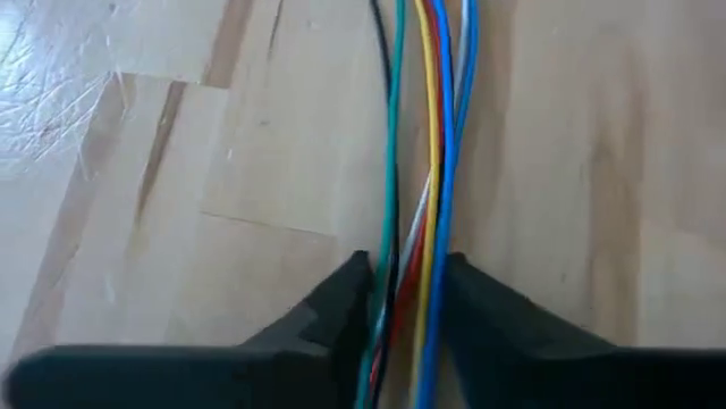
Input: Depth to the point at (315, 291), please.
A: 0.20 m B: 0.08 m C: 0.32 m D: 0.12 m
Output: B
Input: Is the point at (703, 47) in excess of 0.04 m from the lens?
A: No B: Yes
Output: B
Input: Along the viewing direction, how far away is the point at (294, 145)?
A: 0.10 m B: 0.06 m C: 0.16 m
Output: A
